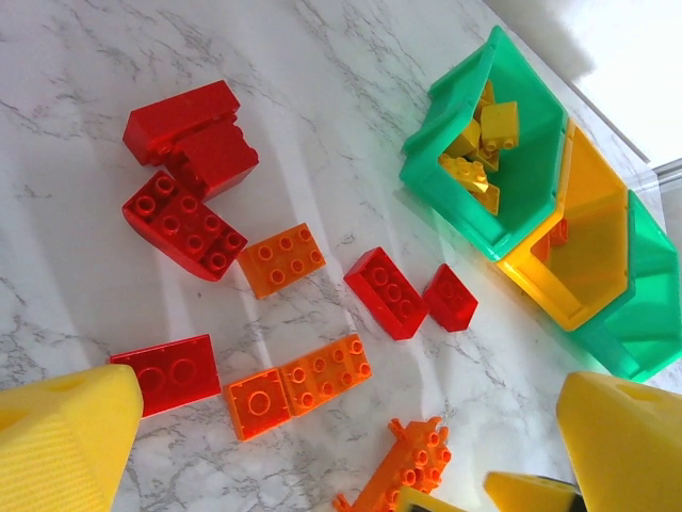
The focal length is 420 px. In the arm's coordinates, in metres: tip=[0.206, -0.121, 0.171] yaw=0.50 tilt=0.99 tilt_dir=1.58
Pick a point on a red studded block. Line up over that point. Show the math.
Red studded block: pixel (168, 218)
Where the gripper would land: (175, 383)
Offset right in the picture ≈ -0.014 m
Offset up in the picture ≈ 0.084 m
Picture right, in the arm's axes = (cos(yaw), sin(yaw)) = (cos(0.50), sin(0.50)) = (0.878, 0.479)
Picture up, in the arm's axes = (-sin(yaw), cos(yaw)) = (-0.479, 0.878)
Move = offset right × picture right + offset up × picture up = -0.014 × (0.878, 0.479) + 0.084 × (-0.479, 0.878) = (-0.053, 0.067) m
New position = tip + move = (0.206, -0.121) + (-0.053, 0.067) = (0.153, -0.054) m
Length of the move = √((-0.053)² + 0.067²) = 0.085 m
Lined up to begin with (within 0.02 m)? 0.085 ≥ 0.02, so no
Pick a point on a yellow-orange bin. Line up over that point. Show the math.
Yellow-orange bin: pixel (581, 276)
Where the gripper would land: (175, 383)
Offset right in the picture ≈ 0.384 m
Offset up in the picture ≈ 0.113 m
Picture right, in the arm's axes = (cos(yaw), sin(yaw)) = (cos(0.50), sin(0.50)) = (0.878, 0.479)
Picture up, in the arm's axes = (-sin(yaw), cos(yaw)) = (-0.479, 0.878)
Move = offset right × picture right + offset up × picture up = 0.384 × (0.878, 0.479) + 0.113 × (-0.479, 0.878) = (0.283, 0.283) m
New position = tip + move = (0.206, -0.121) + (0.283, 0.283) = (0.489, 0.162) m
Length of the move = √(0.283² + 0.283²) = 0.400 m
Lined up to begin with (within 0.02 m)? 0.400 ≥ 0.02, so no
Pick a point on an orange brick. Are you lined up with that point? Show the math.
Orange brick: pixel (273, 264)
Where the gripper would land: (175, 383)
Offset right in the picture ≈ 0.049 m
Offset up in the picture ≈ 0.071 m
Picture right, in the arm's axes = (cos(yaw), sin(yaw)) = (cos(0.50), sin(0.50)) = (0.878, 0.479)
Picture up, in the arm's axes = (-sin(yaw), cos(yaw)) = (-0.479, 0.878)
Move = offset right × picture right + offset up × picture up = 0.049 × (0.878, 0.479) + 0.071 × (-0.479, 0.878) = (0.009, 0.086) m
New position = tip + move = (0.206, -0.121) + (0.009, 0.086) = (0.215, -0.035) m
Length of the move = √(0.009² + 0.086²) = 0.086 m
Lined up (within 0.02 m)? 0.086 ≥ 0.02, so no
